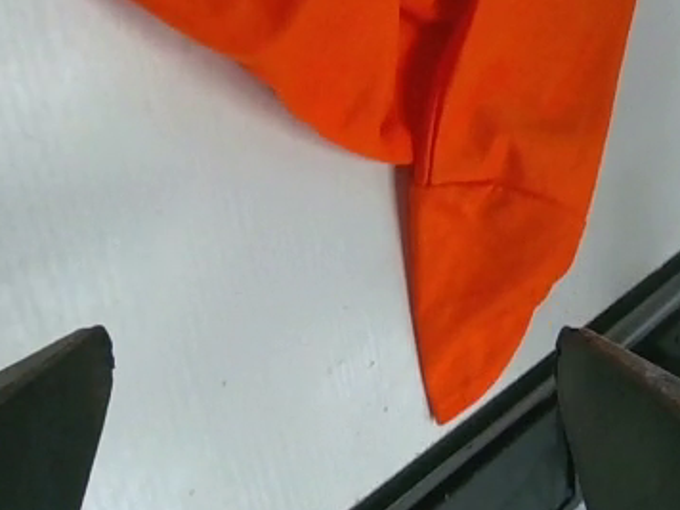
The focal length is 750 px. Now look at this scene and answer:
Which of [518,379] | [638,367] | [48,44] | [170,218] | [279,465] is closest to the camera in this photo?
[638,367]

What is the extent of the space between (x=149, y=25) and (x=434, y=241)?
16.8 cm

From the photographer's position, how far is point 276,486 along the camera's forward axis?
0.323 metres

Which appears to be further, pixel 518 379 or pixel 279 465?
pixel 518 379

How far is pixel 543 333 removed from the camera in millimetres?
464

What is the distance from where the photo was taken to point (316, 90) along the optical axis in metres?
0.267

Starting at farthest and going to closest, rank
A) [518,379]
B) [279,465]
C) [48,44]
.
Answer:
[518,379]
[279,465]
[48,44]

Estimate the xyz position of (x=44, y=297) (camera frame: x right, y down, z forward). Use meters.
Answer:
(-0.093, 0.013, 0.232)

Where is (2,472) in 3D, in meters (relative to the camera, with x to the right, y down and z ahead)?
(-0.047, 0.030, 0.102)

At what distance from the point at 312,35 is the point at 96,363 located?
15.3 cm

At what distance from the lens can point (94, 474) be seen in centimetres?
25.8

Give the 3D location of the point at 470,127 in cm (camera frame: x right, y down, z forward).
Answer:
(5.8, -5.7, 34.0)

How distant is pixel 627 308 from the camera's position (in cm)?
54.8

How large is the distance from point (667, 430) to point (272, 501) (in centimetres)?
25.1

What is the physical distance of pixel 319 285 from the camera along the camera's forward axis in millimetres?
316

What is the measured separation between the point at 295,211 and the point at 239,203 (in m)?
0.028

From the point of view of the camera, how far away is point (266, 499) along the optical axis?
32.1 centimetres

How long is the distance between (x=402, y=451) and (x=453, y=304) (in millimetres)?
81

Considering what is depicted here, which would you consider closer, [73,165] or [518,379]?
[73,165]

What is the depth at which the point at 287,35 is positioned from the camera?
24.4cm

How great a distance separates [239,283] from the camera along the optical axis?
0.936ft

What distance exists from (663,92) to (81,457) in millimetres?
487
